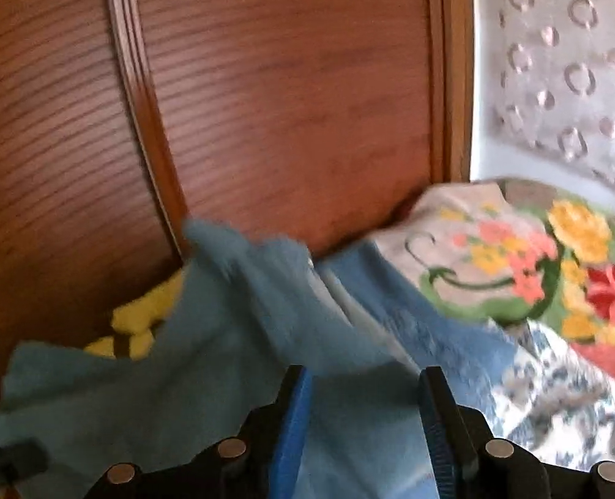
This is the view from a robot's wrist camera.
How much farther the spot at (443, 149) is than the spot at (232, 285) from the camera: 89.3 cm.
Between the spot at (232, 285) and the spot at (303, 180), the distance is 69.2 cm.
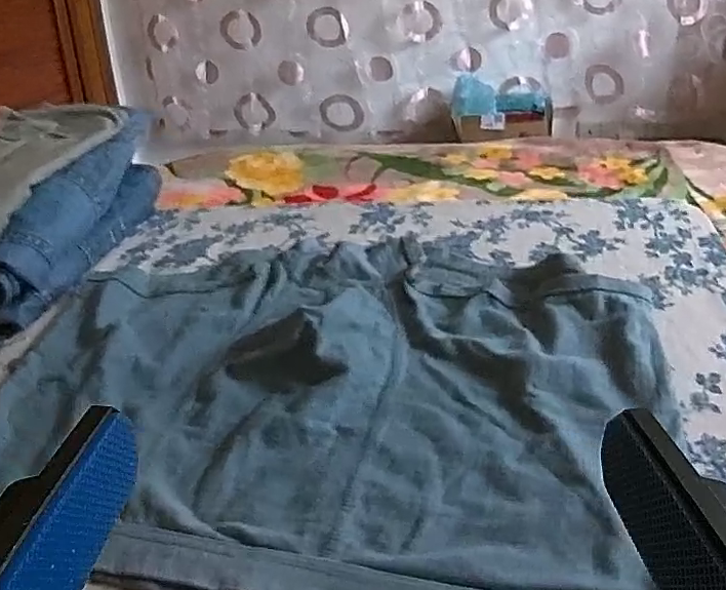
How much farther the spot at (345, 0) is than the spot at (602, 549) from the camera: 150.0 cm.
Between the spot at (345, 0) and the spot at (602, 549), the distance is 174.6 cm.
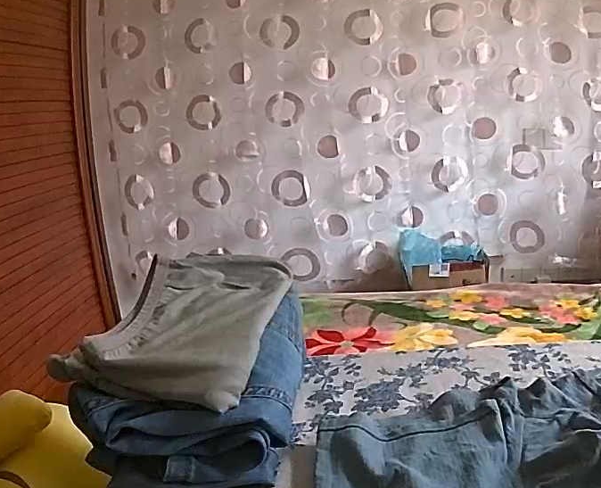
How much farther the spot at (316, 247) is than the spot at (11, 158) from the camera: 122.1 cm.
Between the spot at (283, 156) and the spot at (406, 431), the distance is 178.8 cm.
